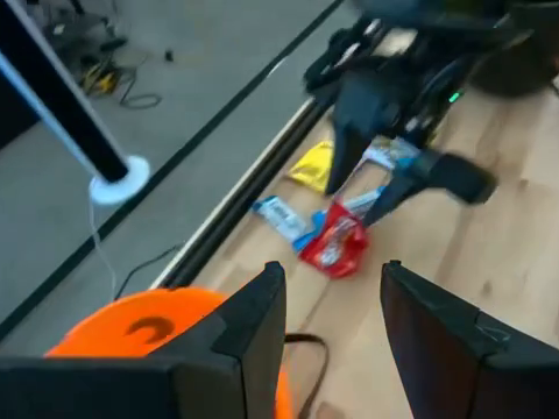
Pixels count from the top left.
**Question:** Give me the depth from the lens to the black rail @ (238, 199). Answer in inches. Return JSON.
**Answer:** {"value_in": 18.3}

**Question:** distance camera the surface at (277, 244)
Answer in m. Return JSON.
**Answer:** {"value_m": 0.430}

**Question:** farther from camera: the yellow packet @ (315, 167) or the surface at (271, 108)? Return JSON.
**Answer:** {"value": "surface at (271, 108)"}

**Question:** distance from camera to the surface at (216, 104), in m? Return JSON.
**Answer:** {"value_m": 2.091}

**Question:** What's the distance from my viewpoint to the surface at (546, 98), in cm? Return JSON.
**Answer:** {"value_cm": 48.7}

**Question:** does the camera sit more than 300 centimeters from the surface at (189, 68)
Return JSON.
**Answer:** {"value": false}

